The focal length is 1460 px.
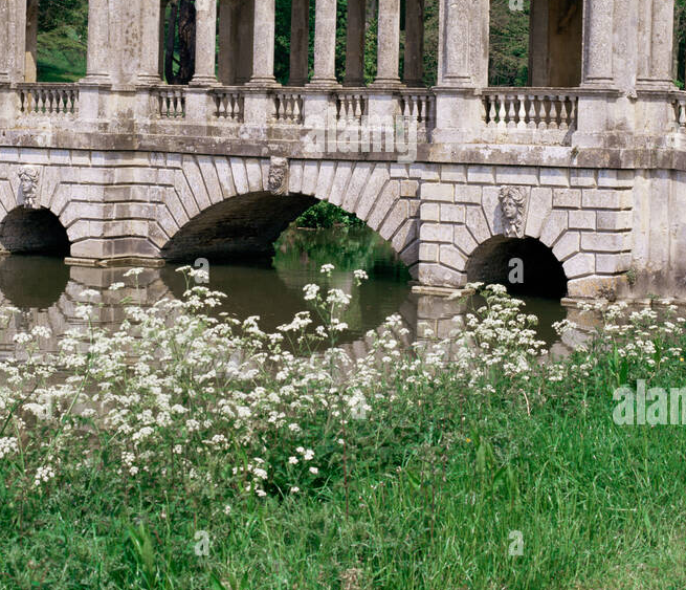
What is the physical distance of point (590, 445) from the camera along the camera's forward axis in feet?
35.4

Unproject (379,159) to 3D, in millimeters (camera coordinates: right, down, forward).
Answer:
(602, -2217, 23895)

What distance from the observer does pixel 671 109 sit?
70.9 feet

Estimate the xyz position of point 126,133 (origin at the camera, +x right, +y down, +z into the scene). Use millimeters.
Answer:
(-3953, -2939, 26543)

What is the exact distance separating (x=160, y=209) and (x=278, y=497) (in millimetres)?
17585

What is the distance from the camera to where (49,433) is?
32.4 ft

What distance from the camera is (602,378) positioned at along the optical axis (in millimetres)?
12973

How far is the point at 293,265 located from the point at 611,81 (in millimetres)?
9295

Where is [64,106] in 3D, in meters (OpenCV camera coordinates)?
(-5.20, -3.52, 27.16)

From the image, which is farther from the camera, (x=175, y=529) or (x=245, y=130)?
(x=245, y=130)

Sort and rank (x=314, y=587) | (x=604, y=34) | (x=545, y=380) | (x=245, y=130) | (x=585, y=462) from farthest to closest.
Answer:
(x=245, y=130) > (x=604, y=34) > (x=545, y=380) > (x=585, y=462) > (x=314, y=587)

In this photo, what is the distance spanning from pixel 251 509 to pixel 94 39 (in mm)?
18969

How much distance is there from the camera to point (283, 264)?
94.9 feet

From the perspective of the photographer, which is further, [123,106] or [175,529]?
[123,106]

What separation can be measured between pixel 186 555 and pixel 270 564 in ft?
1.82

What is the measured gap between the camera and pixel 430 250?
76.1 ft

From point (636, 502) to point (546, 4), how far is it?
711 inches

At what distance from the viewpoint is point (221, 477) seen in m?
9.62

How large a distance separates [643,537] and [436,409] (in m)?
2.41

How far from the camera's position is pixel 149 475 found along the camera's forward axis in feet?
31.4

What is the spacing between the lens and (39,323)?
21.1 metres

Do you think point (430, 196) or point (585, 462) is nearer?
point (585, 462)

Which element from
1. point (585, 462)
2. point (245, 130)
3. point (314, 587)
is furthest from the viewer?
point (245, 130)
